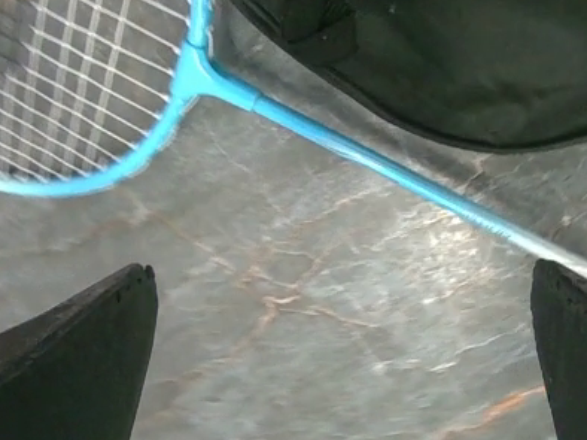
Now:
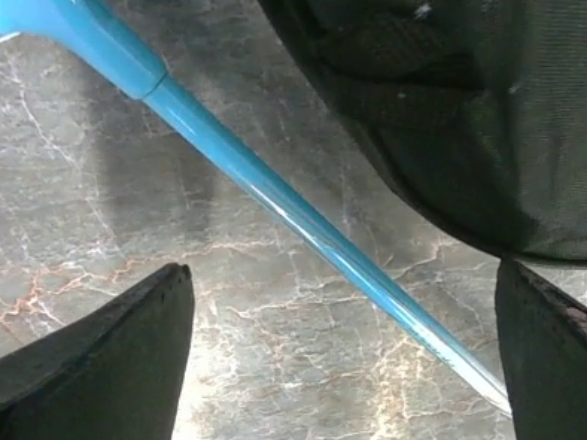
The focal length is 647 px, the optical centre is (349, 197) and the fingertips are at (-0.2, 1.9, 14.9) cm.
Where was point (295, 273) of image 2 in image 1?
[394, 209]
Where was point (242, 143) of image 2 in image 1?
[327, 128]
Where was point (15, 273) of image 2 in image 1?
[240, 252]
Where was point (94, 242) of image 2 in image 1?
[273, 219]
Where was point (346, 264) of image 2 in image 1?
[423, 191]
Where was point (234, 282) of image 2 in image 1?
[359, 225]
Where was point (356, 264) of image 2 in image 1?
[430, 190]
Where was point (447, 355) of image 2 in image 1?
[533, 249]
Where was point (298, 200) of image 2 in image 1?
[373, 154]
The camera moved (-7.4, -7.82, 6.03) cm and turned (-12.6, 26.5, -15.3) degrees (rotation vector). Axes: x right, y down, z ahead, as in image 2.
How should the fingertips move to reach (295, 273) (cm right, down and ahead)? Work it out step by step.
Same point in image 1: (394, 209)
Lens distortion: small
Corrected for the turn = (394, 209) rotated by (12.6, -26.5, 15.3) degrees = (96, 29)
Shift in y = 29 - 273 = -244 px
Pixels from centre = 29 - 197 = -168 px
Depth = (focal length * move down - pixels from centre * move ahead) / shift = (647 * (-7.82) - (-168) * 6.03) / (-244) = (-5059.54 - (-1013.04)) / (-244) = -4046.5 / (-244) = 16.6 cm
Right of the camera = (x - centre x) * depth / focal length = (295 - 349) * 16.6 / 647 = -1.4 cm
Down from the camera = (y - centre y) * depth / focal length = (273 - 197) * 16.6 / 647 = 1.9 cm
From the fingertips = (right, down, depth) - fingertips = (-1.4, 1.9, 16.6) - (-0.2, 1.9, 14.9) = (-1.2, 0.0, 1.7) cm
Between the fingers? maybe
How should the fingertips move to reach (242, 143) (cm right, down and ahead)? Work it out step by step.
Same point in image 1: (327, 128)
Lens distortion: small
Corrected for the turn = (327, 128) rotated by (12.6, -26.5, 15.3) degrees = (37, -92)
Shift in y = -92 - 143 = -235 px
Pixels from centre = -92 - 197 = -289 px
Depth = (focal length * move down - pixels from centre * move ahead) / shift = (647 * (-7.82) - (-289) * 6.03) / (-235) = (-5059.54 - (-1742.67)) / (-235) = -3316.87 / (-235) = 14.1 cm
Right of the camera = (x - centre x) * depth / focal length = (242 - 349) * 14.1 / 647 = -2.3 cm
Down from the camera = (y - centre y) * depth / focal length = (143 - 197) * 14.1 / 647 = -1.2 cm
From the fingertips = (right, down, depth) - fingertips = (-2.3, -1.2, 14.1) - (-0.2, 1.9, 14.9) = (-2.1, -3.1, -0.8) cm
Between the fingers? no
